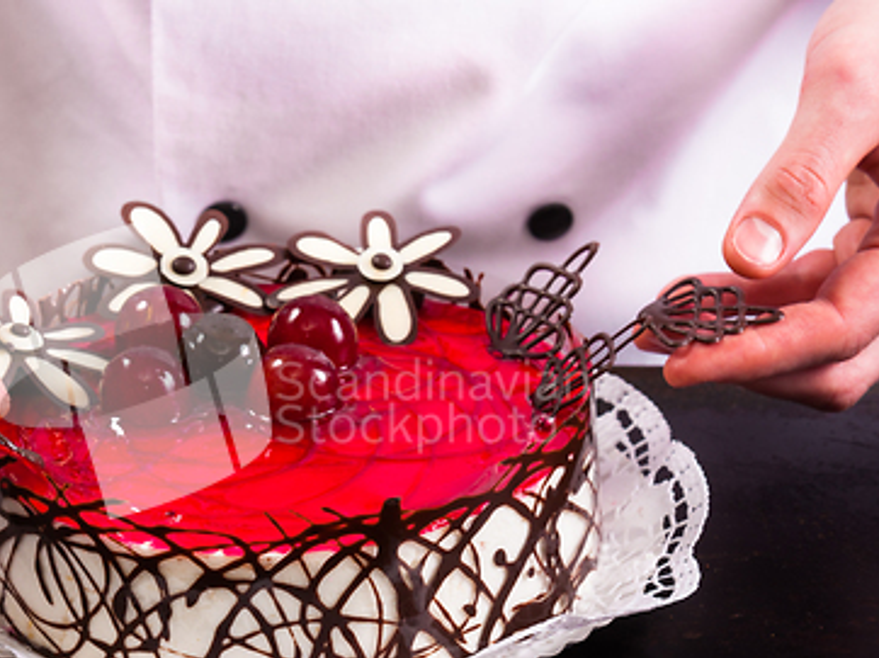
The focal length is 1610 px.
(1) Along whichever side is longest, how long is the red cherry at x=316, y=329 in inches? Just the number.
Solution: 0.9
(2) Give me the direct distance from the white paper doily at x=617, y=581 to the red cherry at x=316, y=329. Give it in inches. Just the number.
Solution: 4.2
